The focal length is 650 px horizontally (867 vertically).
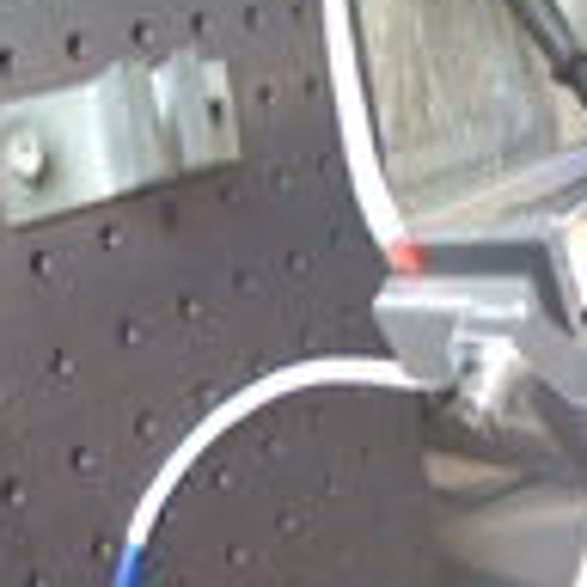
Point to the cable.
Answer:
(247, 394)

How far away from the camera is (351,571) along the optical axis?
10.90 inches

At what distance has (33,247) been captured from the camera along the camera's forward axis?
0.19 metres

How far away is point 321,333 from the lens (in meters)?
0.27

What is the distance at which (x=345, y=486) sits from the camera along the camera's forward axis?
27.4 centimetres

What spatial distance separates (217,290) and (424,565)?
15.6 centimetres

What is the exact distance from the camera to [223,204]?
0.778 ft

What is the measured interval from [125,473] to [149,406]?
19 mm

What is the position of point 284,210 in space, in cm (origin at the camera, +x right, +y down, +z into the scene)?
(-0.4, -2.4, 25.4)

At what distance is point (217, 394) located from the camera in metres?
0.23

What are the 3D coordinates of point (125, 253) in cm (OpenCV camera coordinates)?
(-5.6, -1.0, 21.3)

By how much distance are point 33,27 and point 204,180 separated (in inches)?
2.89

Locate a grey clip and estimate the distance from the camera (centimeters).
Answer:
(100,137), 20.3 centimeters

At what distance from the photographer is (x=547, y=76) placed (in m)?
0.63

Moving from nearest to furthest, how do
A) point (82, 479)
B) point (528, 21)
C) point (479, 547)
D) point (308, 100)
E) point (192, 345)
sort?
point (82, 479) → point (192, 345) → point (308, 100) → point (528, 21) → point (479, 547)

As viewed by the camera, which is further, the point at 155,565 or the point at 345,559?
the point at 345,559

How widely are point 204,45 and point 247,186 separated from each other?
0.04 metres

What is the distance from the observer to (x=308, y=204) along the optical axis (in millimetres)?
262

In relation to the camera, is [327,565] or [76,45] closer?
[76,45]
